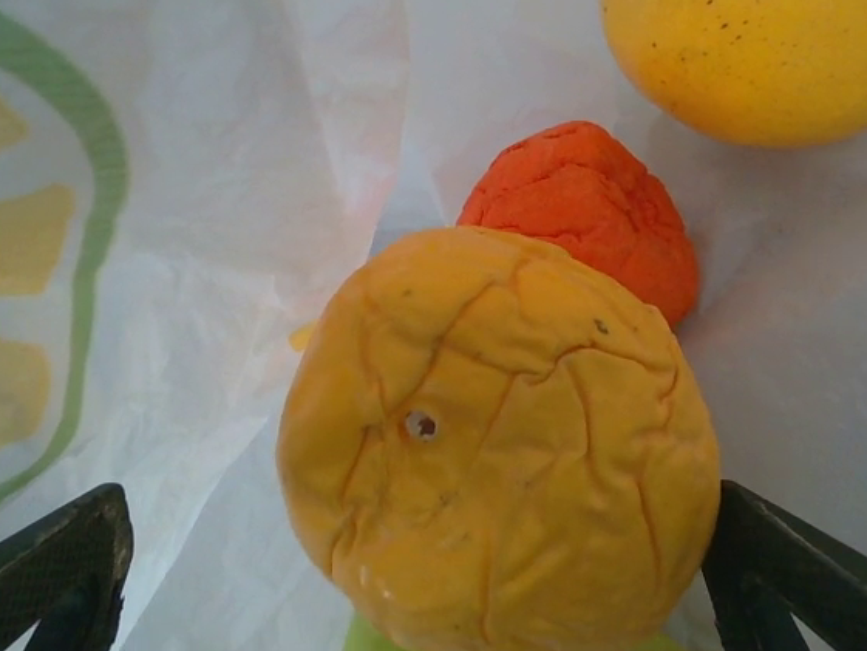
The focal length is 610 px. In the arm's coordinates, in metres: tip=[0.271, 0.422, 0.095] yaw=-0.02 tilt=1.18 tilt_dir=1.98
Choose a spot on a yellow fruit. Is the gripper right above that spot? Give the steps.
Yellow fruit: pixel (744, 16)
Going straight down, the gripper lands at: (415, 515)
Gap right in the picture: about 0.064 m
Gap up in the picture: about 0.079 m
Picture right, in the arm's axes = (cos(yaw), sin(yaw)) = (cos(-0.02), sin(-0.02)) = (1.000, -0.020)
Picture up, in the arm's axes = (-sin(yaw), cos(yaw)) = (0.020, 1.000)
Move = gap right * picture right + gap up * picture up = 0.064 * (1.000, -0.020) + 0.079 * (0.020, 1.000) = (0.066, 0.078) m
New position = tip + move = (0.271, 0.422) + (0.066, 0.078) = (0.337, 0.500) m
Length of the move = sqrt(0.066^2 + 0.078^2) = 0.102 m
Lined up (within 0.02 m)? 0.102 >= 0.02, so no
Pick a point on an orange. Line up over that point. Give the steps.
Orange: pixel (496, 449)
Going straight down, the gripper lands at: (415, 515)
Gap right in the picture: about 0.020 m
Gap up in the picture: about 0.005 m
Picture right, in the arm's axes = (cos(yaw), sin(yaw)) = (cos(-0.02), sin(-0.02)) = (1.000, -0.020)
Picture up, in the arm's axes = (-sin(yaw), cos(yaw)) = (0.020, 1.000)
Move = gap right * picture right + gap up * picture up = 0.020 * (1.000, -0.020) + 0.005 * (0.020, 1.000) = (0.020, 0.005) m
New position = tip + move = (0.271, 0.422) + (0.020, 0.005) = (0.291, 0.427) m
Length of the move = sqrt(0.020^2 + 0.005^2) = 0.021 m
Lined up before the move (within 0.02 m)? 0.021 >= 0.02, so no
